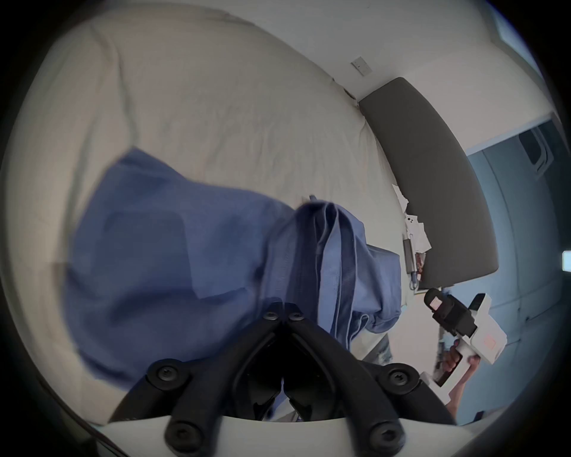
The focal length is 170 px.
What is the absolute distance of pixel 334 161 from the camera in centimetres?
33.1

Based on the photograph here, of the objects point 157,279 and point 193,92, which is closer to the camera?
point 157,279

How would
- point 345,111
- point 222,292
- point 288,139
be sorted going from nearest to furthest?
point 222,292 < point 288,139 < point 345,111

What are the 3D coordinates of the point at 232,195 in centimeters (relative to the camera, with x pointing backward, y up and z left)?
(-15.3, 3.2, 5.1)

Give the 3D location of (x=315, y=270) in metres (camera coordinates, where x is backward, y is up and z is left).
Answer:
(-0.156, -0.038, -0.029)

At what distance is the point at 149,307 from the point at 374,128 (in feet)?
4.650

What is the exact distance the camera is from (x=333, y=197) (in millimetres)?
282

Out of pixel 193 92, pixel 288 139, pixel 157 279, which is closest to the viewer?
pixel 157 279

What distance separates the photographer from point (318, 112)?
0.385 metres

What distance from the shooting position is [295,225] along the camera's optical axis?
0.600 feet

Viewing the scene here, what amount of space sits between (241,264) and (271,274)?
28 millimetres

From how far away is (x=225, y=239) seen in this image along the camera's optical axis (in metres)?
0.138

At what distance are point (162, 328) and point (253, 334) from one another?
0.245 ft

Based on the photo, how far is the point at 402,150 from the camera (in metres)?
0.829

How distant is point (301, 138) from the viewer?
0.897 feet

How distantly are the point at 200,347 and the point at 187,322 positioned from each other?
2.2cm

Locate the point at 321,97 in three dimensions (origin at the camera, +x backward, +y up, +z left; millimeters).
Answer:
(-461, 454, -121)

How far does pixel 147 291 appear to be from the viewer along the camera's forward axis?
88 mm

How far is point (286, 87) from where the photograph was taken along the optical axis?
1.056ft

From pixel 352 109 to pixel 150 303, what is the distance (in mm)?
1120

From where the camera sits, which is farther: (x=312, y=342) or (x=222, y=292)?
(x=222, y=292)

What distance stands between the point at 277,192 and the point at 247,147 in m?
0.068
